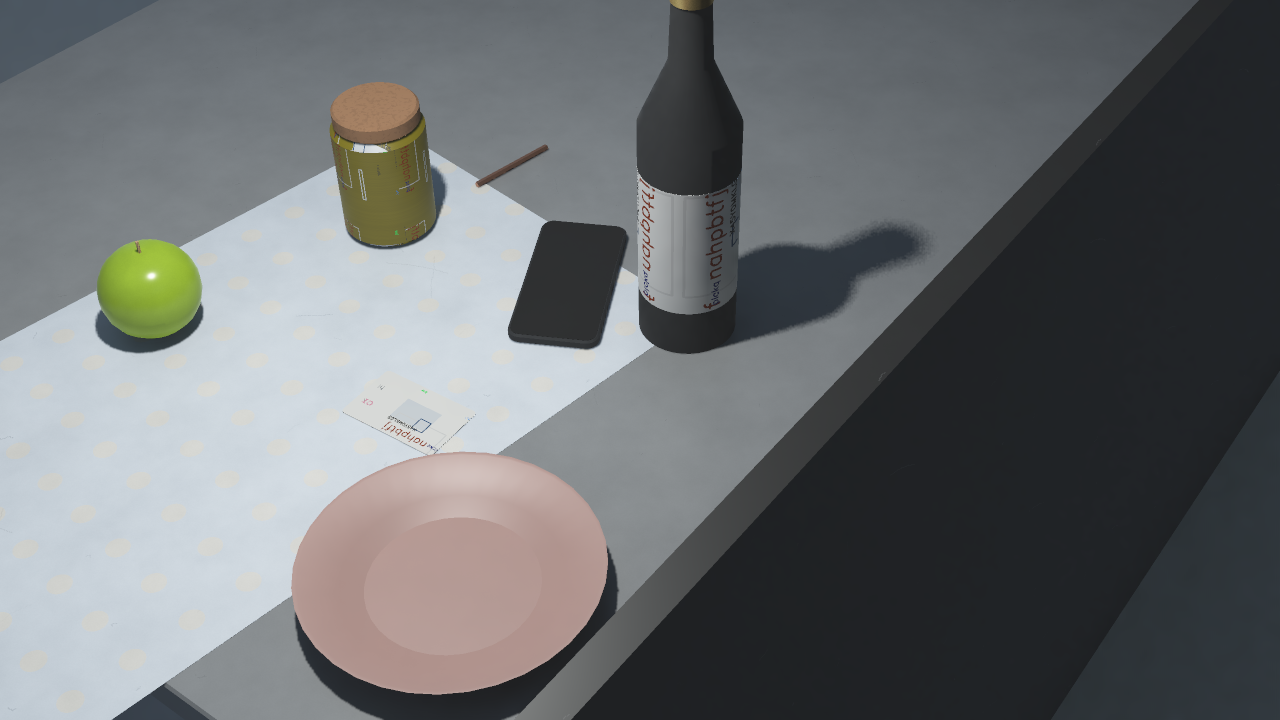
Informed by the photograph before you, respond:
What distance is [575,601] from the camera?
1.019 metres

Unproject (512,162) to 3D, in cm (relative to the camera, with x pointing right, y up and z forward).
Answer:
(-11.3, 17.5, 140.2)

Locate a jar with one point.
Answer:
(382,163)

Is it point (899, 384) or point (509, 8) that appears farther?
point (509, 8)

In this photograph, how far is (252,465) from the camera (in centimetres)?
113.5

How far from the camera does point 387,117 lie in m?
1.253

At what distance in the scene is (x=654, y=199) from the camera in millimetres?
1133

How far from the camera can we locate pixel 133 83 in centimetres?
151.4

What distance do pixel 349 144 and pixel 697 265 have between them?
12.03 inches

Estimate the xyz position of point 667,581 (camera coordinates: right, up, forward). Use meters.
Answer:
(0.013, -0.104, 0.744)

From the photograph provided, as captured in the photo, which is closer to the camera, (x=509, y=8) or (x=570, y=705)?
(x=570, y=705)

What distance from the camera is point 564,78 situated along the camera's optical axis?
4.964 ft

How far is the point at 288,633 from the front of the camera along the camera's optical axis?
1.023m

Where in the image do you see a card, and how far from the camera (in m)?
(409, 412), 1.173 m

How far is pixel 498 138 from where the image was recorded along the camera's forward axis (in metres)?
1.439

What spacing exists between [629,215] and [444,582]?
0.424 meters

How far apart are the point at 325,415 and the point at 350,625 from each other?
0.209 metres

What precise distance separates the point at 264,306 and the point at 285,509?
0.226 m
